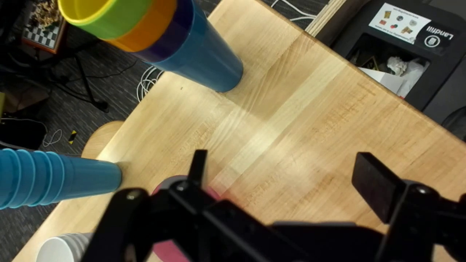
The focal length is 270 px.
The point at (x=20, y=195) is 160 millimeters above the work surface.
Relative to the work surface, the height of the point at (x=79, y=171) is 89 millimeters.
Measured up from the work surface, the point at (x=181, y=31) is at 170 millimeters.
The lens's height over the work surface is 354 millimeters.
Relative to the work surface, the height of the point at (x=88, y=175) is 74 millimeters.
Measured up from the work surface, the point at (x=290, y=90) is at 0 millimeters.
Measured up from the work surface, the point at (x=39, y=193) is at 141 millimeters.
